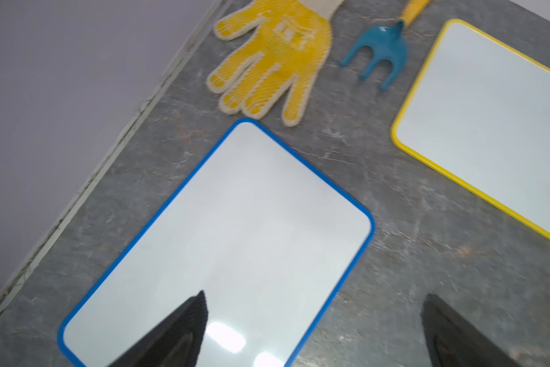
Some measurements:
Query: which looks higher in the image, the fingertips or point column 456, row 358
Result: the fingertips
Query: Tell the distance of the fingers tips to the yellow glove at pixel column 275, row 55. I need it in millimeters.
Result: 294
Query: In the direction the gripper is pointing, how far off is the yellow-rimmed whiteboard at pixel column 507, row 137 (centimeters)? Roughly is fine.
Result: 22
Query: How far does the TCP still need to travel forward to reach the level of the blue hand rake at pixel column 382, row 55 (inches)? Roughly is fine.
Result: 11
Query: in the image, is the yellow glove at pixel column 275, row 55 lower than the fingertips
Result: no
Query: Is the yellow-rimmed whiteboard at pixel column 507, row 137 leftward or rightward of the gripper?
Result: right
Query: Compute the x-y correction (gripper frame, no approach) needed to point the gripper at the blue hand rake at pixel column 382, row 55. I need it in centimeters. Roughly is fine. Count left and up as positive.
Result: (-10, 10)
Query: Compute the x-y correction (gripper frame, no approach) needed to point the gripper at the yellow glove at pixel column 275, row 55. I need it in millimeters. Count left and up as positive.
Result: (42, 98)
